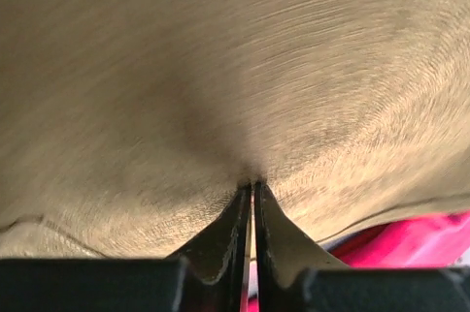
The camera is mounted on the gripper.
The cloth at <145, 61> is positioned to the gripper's left.
